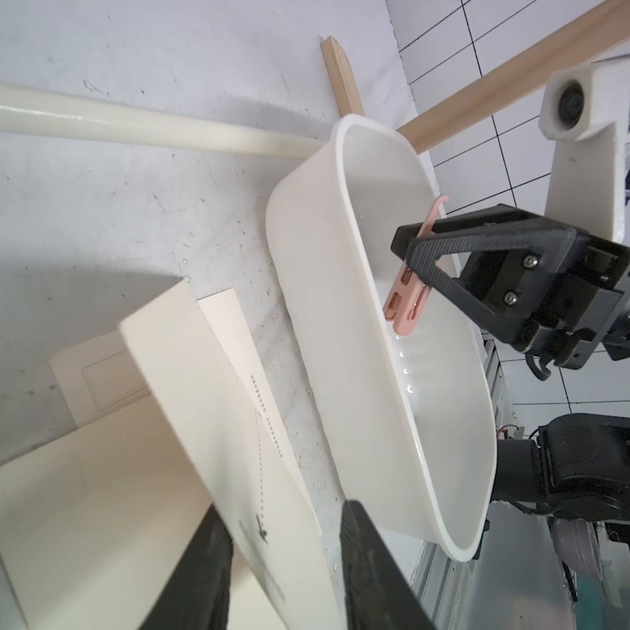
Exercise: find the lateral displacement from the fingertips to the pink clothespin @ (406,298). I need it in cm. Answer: Right by 7.9 centimeters
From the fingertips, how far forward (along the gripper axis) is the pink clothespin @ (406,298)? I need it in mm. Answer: ~137 millimeters
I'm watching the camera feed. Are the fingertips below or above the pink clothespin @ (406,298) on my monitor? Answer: Below
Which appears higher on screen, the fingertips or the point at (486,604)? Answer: The fingertips
